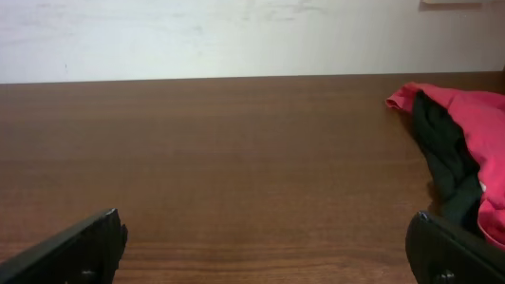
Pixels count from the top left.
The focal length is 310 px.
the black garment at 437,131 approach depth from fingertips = 28.1 centimeters
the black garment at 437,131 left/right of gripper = right
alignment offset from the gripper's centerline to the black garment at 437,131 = right 22.1 centimeters, down 11.6 centimeters
